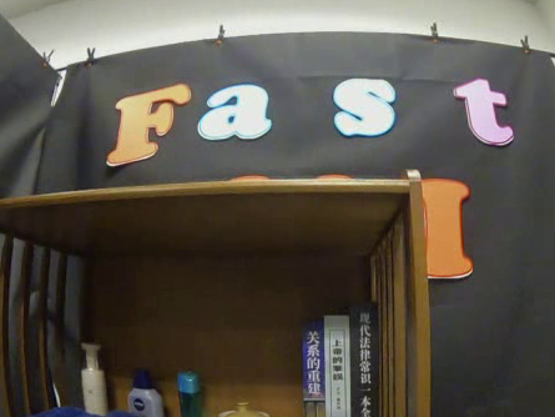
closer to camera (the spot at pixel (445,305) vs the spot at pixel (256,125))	spot at pixel (445,305)
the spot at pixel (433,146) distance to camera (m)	1.16
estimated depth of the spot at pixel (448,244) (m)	1.04
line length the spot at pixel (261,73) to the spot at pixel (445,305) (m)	1.05
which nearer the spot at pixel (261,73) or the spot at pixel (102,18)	spot at pixel (261,73)
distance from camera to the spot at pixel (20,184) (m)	1.32
